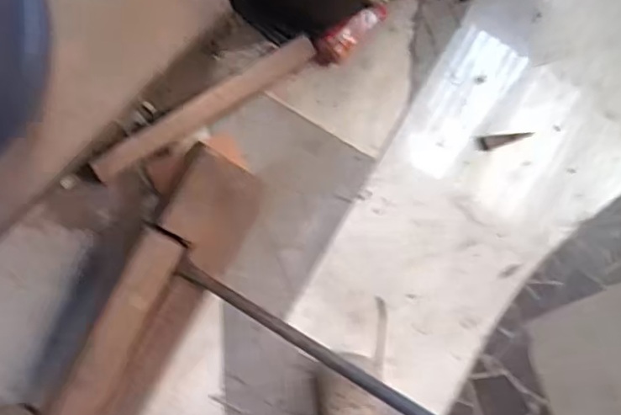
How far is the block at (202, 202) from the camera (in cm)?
88.1
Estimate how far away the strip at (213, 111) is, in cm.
90.3
